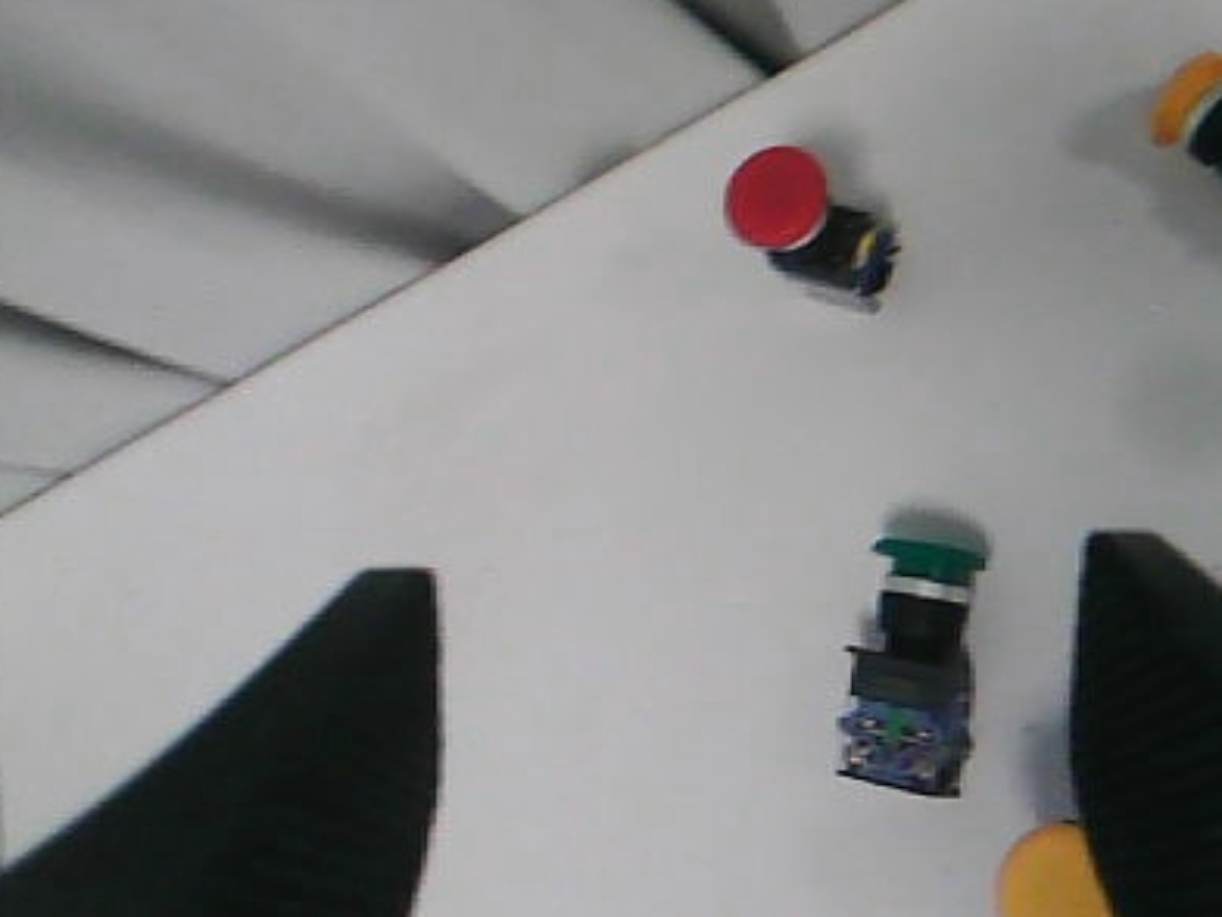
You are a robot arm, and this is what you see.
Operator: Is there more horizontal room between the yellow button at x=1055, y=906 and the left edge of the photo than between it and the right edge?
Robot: yes
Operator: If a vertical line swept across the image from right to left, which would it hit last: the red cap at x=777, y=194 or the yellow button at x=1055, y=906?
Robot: the red cap
